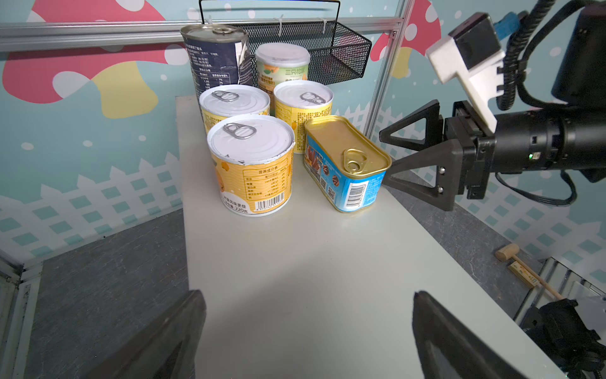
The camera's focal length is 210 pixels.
<question>How much should the hand move in the plane perpendicular to the gripper's axis to point right at the white-lidded yellow can at (251, 141) (cm)?</question>
<answer>4.6 left / 3.5 up</answer>
<question>Estimate the sideways and vertical offset of the taller navy can at (217, 46) from the gripper's line of sight. (Unit: cm)</question>
<answer>9.4 left / 10.9 up</answer>
<question>how far ahead of the gripper tips is the white-lidded yellow can at (251, 141) along its axis
(Unit: cm) Leave out the unit.</question>
<answer>12.0</answer>
<question>what is distance of the taller navy can at (217, 46) to the camera
(Unit: cm) Leave out the unit.</question>
<answer>23.1</answer>
